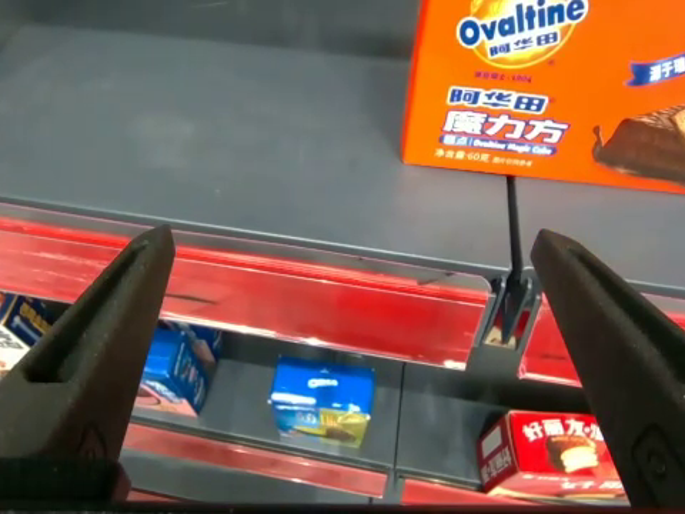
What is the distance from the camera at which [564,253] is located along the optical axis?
0.113 metres

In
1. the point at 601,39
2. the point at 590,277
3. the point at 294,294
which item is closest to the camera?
the point at 590,277

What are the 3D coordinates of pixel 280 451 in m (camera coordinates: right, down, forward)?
(-0.075, 0.234, 0.558)

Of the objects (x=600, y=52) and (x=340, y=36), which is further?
(x=340, y=36)

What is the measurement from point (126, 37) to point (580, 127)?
10.30 inches

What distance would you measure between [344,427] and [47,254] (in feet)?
1.188

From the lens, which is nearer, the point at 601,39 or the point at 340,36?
the point at 601,39

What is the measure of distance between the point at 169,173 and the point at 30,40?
156mm

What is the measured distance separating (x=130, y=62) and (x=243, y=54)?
67 mm

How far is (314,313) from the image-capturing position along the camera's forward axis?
211 millimetres

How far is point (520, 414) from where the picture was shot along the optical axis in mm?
478

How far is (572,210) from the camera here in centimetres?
21.3

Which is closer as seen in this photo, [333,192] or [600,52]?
[600,52]

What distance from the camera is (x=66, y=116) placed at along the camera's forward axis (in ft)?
0.795

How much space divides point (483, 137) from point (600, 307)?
0.424 ft

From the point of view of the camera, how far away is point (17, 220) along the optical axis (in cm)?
20.2

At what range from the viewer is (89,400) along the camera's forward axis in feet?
0.243

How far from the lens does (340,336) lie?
0.713 feet

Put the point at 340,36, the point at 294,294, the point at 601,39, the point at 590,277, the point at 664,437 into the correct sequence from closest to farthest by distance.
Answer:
1. the point at 664,437
2. the point at 590,277
3. the point at 601,39
4. the point at 294,294
5. the point at 340,36

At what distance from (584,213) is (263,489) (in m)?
0.541

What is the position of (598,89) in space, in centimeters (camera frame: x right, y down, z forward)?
(9.8, -6.4, 18.2)

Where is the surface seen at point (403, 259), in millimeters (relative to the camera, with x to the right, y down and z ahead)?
(25, 1, 198)

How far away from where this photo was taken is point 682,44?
165 millimetres
